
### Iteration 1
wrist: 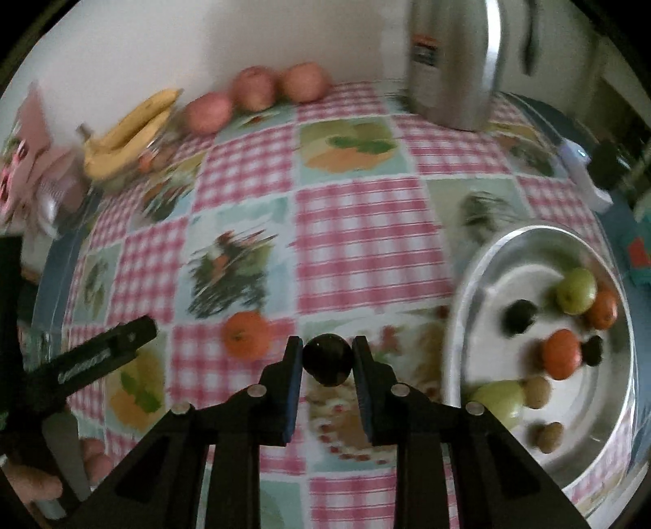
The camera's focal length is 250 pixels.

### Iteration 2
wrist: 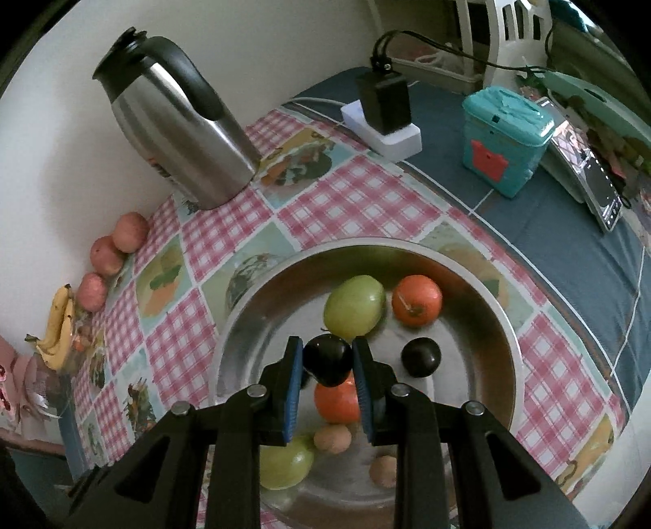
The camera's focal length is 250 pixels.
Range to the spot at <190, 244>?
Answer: It's roughly 30.7 centimetres from the lens.
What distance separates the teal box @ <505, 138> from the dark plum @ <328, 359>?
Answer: Estimated: 21.6 centimetres.
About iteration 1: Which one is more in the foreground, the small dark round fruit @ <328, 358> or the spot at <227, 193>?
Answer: The closer one is the small dark round fruit @ <328, 358>.
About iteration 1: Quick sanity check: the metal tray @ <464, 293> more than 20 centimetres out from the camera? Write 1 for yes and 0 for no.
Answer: 0
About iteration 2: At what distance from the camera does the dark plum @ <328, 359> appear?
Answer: I'd estimate 10.9 centimetres.
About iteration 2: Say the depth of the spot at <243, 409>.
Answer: Approximately 6.5 centimetres.
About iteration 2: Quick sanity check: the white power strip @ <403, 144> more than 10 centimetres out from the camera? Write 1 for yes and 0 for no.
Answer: 1
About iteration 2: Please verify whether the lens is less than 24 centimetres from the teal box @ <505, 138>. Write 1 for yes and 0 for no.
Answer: 1
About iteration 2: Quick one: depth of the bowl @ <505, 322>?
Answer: 13.1 centimetres, roughly.
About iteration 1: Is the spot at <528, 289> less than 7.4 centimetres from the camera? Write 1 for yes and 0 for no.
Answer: 0
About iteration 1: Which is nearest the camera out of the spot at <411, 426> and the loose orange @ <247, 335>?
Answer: The spot at <411, 426> is closer.
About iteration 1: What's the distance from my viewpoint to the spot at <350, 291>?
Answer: The camera is 19.2 centimetres from the spot at <350, 291>.
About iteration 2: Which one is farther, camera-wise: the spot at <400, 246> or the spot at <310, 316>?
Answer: The spot at <310, 316>.
